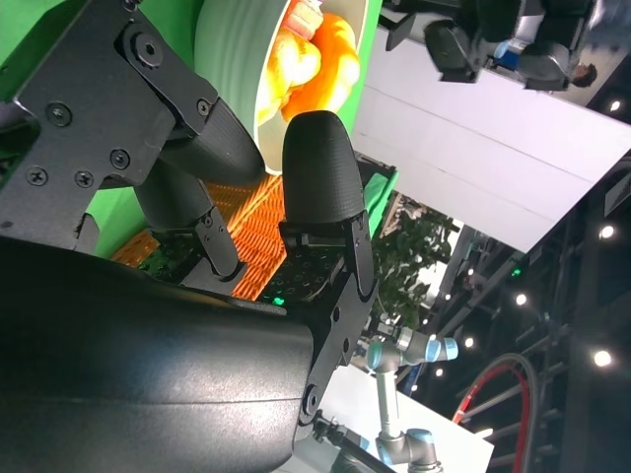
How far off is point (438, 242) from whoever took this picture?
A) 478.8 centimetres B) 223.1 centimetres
A
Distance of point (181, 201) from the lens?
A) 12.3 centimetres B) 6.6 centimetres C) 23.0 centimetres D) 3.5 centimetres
A
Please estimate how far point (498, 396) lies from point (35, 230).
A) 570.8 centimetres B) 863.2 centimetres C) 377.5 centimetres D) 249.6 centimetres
A
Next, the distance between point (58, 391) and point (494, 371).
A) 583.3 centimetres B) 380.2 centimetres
A
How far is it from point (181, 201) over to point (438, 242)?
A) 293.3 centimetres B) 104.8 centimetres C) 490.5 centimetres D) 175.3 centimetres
C
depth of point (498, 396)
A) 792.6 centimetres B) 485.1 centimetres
B
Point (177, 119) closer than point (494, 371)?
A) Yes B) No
A
